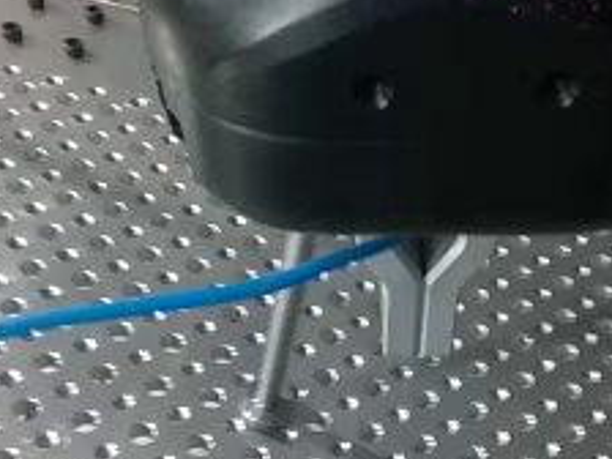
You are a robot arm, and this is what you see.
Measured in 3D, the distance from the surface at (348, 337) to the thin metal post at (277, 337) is 7 cm.
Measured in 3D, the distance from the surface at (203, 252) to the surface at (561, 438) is 16 cm.
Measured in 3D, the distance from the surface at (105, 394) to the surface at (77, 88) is 17 cm.
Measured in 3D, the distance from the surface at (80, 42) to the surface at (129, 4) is 5 cm.
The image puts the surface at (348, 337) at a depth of 33 cm.
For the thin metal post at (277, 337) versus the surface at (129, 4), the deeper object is the surface at (129, 4).
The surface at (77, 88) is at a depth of 41 cm.
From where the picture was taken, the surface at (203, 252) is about 35 cm away.
